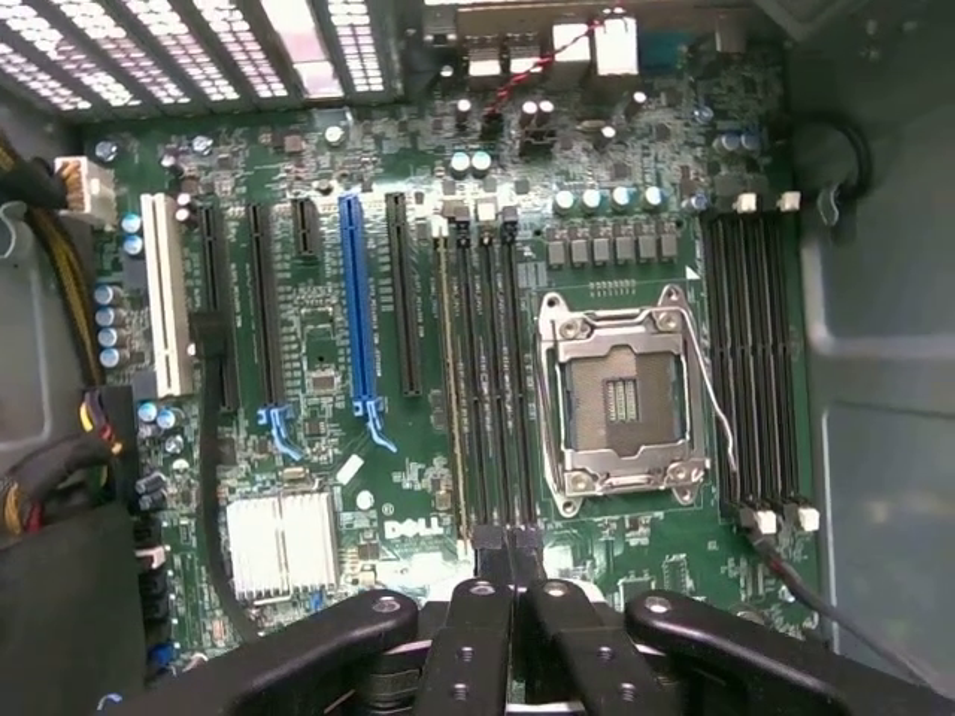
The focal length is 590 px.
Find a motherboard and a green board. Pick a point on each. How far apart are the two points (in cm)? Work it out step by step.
Motherboard: pixel (515, 313), depth ≈ 26.5 cm
Green board: pixel (628, 543), depth ≈ 27.5 cm
Offset in the image plane ≈ 12.0 cm
Depth offset = 27.5 − 26.5 = 1.0 cm
Distance = √(offset in the image plane² + depth offset²) = √(12.0² + 1.0²) = 12.0 cm
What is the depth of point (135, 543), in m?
0.24
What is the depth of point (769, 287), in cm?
27.5
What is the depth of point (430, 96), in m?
0.27
